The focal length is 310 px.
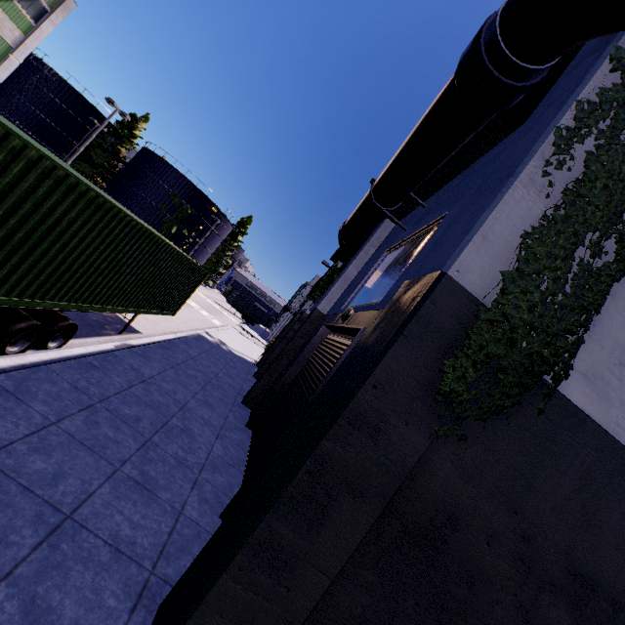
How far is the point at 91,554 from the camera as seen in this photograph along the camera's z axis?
12.0ft

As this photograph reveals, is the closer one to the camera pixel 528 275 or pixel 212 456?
pixel 528 275

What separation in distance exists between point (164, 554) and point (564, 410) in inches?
221

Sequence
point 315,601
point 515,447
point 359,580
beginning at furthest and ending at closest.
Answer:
point 515,447
point 359,580
point 315,601

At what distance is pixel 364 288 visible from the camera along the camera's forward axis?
10180 millimetres

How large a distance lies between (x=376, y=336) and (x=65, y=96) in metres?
64.6

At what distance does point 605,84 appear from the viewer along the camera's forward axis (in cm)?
348

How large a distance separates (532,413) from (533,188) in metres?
2.62

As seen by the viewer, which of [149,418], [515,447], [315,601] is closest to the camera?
[315,601]

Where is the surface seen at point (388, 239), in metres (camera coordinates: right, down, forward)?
(2.98, -2.87, 12.31)

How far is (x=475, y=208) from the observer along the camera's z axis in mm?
3693

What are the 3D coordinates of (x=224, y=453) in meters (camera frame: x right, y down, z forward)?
(-2.26, 3.61, 7.99)

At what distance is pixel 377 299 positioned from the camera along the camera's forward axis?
7684 millimetres

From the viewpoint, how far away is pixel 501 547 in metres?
3.74

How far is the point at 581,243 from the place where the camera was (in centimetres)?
328

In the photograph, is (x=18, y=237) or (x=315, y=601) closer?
(x=315, y=601)

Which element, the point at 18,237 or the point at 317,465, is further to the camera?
the point at 18,237

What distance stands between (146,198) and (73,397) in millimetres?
48460

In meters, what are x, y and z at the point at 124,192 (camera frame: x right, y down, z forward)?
(-27.78, -17.68, 46.19)

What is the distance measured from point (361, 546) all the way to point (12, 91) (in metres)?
68.3

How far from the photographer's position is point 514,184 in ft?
10.9

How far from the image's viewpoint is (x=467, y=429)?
372 centimetres

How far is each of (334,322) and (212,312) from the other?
2898 centimetres
